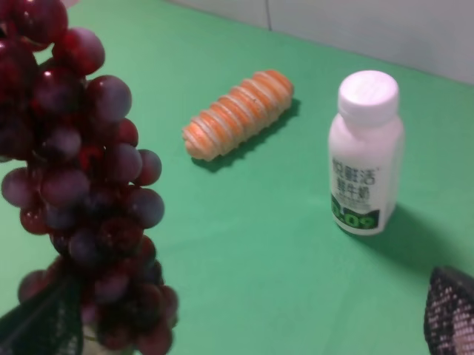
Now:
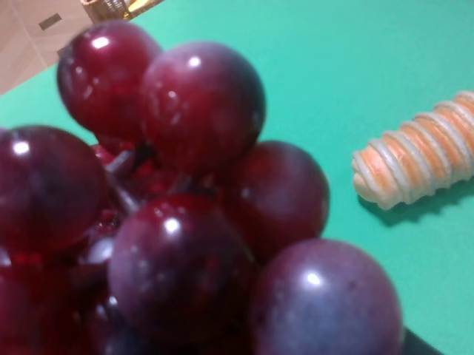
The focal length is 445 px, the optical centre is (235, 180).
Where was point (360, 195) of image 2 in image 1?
[192, 156]
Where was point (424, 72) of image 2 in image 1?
[225, 74]
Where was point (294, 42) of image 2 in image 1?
[131, 64]
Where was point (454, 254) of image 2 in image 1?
[254, 179]
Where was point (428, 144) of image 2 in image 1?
[226, 113]
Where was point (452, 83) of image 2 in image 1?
[243, 78]
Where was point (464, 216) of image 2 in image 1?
[258, 156]
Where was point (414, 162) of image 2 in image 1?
[219, 125]
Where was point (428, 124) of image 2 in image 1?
[225, 102]
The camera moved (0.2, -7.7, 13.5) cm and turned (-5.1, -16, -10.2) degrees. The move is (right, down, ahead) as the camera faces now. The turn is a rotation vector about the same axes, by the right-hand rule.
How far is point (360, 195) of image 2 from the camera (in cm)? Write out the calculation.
Match in image 1: (192, 156)
Lens distortion: small
With the camera's turn undone = (192, 156) rotated by (5.1, 16, 10.2) degrees = (326, 119)
Disparity in y = 119 - 195 = -76 px
Pixels from centre = 119 - 180 = -61 px
Depth = (focal length * move down - pixels from centre * move ahead) / disparity = (445 * (-7.7) - (-61) * 13.5) / (-76) = (-3426.5 - (-823.5)) / (-76) = -2603 / (-76) = 34.2 cm
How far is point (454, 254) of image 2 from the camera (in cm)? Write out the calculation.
Match in image 1: (254, 179)
Lens distortion: small
With the camera's turn undone = (254, 179) rotated by (5.1, 16, 10.2) degrees = (387, 153)
Disparity in y = 153 - 254 = -101 px
Pixels from centre = 153 - 180 = -27 px
Depth = (focal length * move down - pixels from centre * move ahead) / disparity = (445 * (-7.7) - (-27) * 13.5) / (-101) = (-3426.5 - (-364.5)) / (-101) = -3062 / (-101) = 30.3 cm
